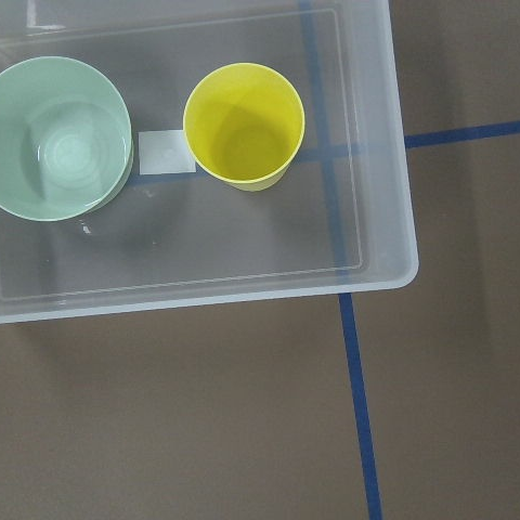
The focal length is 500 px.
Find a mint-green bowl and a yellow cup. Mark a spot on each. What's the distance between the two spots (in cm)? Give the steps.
Mint-green bowl: at (50, 141), depth ≈ 40.7 cm
Yellow cup: at (245, 111), depth ≈ 37.8 cm
Offset across the image ≈ 16.0 cm
Depth offset = 40.7 − 37.8 = 2.9 cm
Distance = √(offset across the image² + depth offset²) = √(16.0² + 2.9²) = 16.3 cm
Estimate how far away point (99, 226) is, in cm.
40.4
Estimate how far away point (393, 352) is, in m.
0.39
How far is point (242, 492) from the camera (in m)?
0.39
